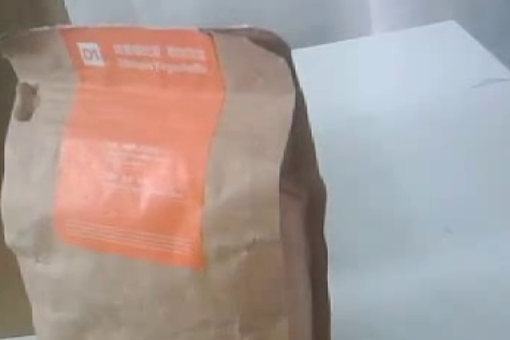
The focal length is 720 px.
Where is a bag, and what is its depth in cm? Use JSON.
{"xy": [162, 196], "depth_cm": 26.6}
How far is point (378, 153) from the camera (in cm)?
53.3
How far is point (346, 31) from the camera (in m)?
0.805
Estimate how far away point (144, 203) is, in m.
0.271
